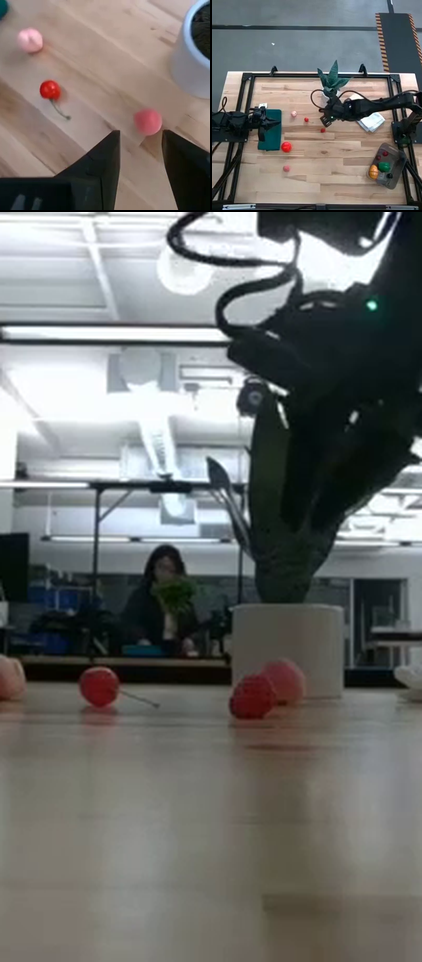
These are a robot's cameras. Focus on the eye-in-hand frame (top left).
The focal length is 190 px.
If we only count the gripper's forward direction, how far is the pale pink fruit located at (30, 39) from the fingertips? Roughly is fine. Use a full sentence. Depth-wise, along the approach, the pale pink fruit located at (30, 39) lies in front of the fingers by 6 inches.
If we only count the gripper's forward direction, how far is the stemmed cherry located at (49, 90) from the fingertips? Roughly is fine. Use a full sentence. Depth-wise, along the approach, the stemmed cherry located at (49, 90) lies in front of the fingers by 5 inches.
If we only count the gripper's forward direction, how far is the pink ball located at (147, 121) from the fingertips? Roughly is fine. Use a full sentence. Depth-wise, along the approach, the pink ball located at (147, 121) lies in front of the fingers by 4 inches.
what's the side-to-side gap from the fingers to the pale pink fruit located at (30, 39)
Roughly is fine. Use a full sentence. Relative to the jaws, the side-to-side position of the pale pink fruit located at (30, 39) is 5 inches left.
Would you say the stemmed cherry located at (49, 90) is left or right of the gripper? Use a full sentence. Horizontally, the stemmed cherry located at (49, 90) is offset from the gripper to the left.
Is the tool tip left of the pink ball located at (147, 121)? True or false? true
For alignment with the pale pink fruit located at (30, 39), how much vertical motion in the tool frame does the gripper need? Roughly is fine. Use a full sentence. In the wrist camera image, the vertical offset of the pale pink fruit located at (30, 39) from the gripper's pointing line is 2 inches up.
